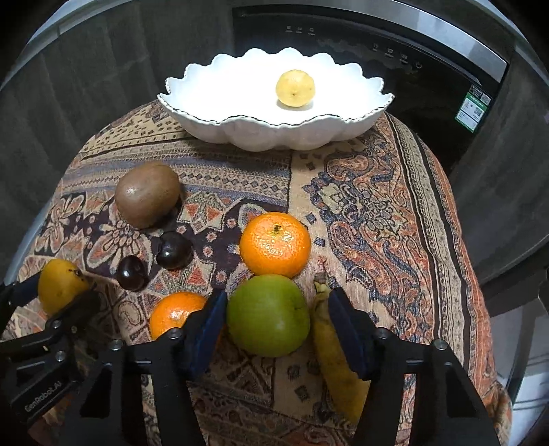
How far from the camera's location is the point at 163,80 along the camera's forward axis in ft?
1.14

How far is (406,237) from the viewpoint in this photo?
16.7cm

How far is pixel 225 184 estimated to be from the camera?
0.643 ft

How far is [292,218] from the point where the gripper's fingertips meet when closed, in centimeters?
5.0

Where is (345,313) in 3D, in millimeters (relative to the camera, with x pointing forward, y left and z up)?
(85, -30, -34)

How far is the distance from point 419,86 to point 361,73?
0.13m

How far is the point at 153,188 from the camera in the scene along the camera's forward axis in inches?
5.69

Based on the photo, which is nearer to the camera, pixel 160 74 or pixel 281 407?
pixel 281 407

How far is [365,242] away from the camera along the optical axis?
0.16m

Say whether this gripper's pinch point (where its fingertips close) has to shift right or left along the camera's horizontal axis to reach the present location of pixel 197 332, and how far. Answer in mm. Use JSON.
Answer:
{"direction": "left", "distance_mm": 33}

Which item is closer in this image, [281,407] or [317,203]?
[281,407]

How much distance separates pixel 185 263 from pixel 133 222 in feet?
0.19

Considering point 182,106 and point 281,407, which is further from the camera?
point 182,106

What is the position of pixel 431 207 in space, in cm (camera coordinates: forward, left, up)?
(18.5, -16.9, 3.1)

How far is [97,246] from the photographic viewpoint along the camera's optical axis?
0.16 meters

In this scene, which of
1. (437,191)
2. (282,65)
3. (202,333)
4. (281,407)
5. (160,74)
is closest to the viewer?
(202,333)

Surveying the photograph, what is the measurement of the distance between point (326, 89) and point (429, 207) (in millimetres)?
223

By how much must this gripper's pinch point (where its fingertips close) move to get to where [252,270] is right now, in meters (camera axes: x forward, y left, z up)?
(0.007, 0.017, 0.014)

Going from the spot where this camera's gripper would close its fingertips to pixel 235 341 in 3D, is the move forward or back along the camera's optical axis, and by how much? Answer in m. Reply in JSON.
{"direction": "back", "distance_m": 0.022}

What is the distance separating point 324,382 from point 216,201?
0.17 meters

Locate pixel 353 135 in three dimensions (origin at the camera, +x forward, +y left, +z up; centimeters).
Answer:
(18.1, -7.5, 9.9)

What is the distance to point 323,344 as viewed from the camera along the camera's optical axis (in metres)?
0.11

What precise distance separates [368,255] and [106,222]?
25.7cm

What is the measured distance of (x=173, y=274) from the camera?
0.491 ft

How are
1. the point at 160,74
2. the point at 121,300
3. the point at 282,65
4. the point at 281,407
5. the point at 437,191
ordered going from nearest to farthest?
the point at 281,407 < the point at 121,300 < the point at 437,191 < the point at 282,65 < the point at 160,74

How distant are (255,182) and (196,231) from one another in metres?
0.07

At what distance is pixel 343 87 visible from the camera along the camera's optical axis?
24.5 cm
